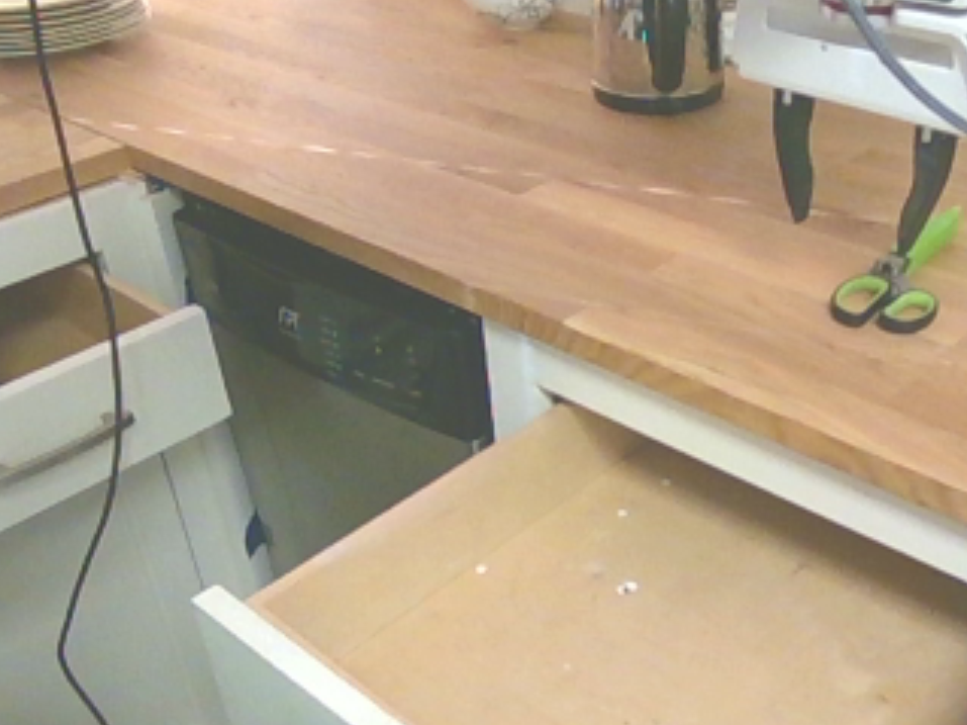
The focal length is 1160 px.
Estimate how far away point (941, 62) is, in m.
0.690
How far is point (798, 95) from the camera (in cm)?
77.7
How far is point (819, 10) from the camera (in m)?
0.729
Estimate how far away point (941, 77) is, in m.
0.691
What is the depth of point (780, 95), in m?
0.787
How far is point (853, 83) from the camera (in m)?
0.735
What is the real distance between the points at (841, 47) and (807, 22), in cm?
2.9
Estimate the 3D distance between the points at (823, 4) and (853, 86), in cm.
5.4
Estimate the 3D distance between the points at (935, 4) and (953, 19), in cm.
1.4
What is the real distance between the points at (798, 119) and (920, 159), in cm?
9.4
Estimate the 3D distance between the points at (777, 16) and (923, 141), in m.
0.126
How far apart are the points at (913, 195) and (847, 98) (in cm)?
7.5
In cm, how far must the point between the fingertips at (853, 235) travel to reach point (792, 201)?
4.9
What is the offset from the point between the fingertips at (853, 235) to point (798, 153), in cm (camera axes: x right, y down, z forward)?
-4.0, -5.5, -1.2
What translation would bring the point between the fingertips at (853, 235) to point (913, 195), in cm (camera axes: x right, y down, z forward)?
2.8, -1.8, -6.1
